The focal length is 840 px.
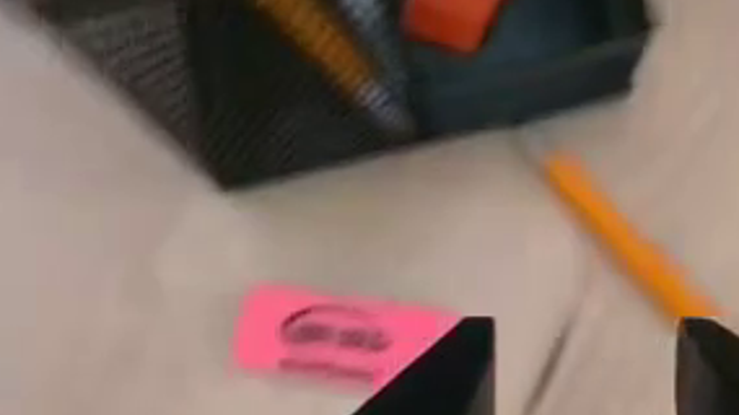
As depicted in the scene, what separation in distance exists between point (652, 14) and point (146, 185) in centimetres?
12.9

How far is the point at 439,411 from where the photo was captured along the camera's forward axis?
7.7 centimetres

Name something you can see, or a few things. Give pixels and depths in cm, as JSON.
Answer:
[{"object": "pink eraser", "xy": [340, 338], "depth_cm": 20.0}]

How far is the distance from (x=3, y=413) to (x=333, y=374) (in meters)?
0.078

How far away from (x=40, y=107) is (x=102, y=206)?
0.032 m

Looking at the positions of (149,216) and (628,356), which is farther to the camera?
(149,216)

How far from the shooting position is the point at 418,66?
215 millimetres

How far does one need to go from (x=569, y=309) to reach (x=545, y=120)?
4.9cm

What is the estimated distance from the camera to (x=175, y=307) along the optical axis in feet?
0.691

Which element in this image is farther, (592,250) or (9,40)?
(9,40)

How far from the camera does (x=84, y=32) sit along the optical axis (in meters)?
0.125

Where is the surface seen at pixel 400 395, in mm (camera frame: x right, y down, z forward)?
(3, 18, 81)

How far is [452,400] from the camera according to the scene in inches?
3.12

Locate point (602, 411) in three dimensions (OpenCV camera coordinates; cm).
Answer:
(5.5, 4.8, 19.2)

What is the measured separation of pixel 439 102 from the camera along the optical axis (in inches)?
7.46

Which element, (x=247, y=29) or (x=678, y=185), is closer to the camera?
(x=247, y=29)

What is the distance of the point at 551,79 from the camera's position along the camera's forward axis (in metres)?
0.190

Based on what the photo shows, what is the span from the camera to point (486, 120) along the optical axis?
20.5 centimetres
